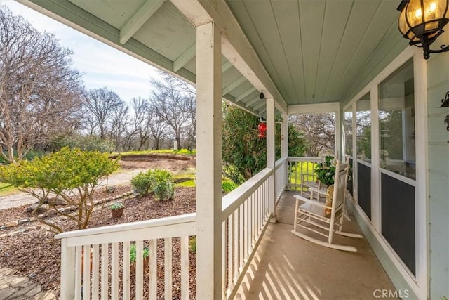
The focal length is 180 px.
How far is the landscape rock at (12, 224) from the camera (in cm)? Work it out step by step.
Opposite edges: (4, 225), (18, 223)
Actual size: about 27.1 cm
Size in pixels = sqrt((18 - 4)^2 + (225 - 223)^2) = 14 px
Distance = focal length * actual size / size in pixels = 180 * 27.1 / 14 = 348.4 cm
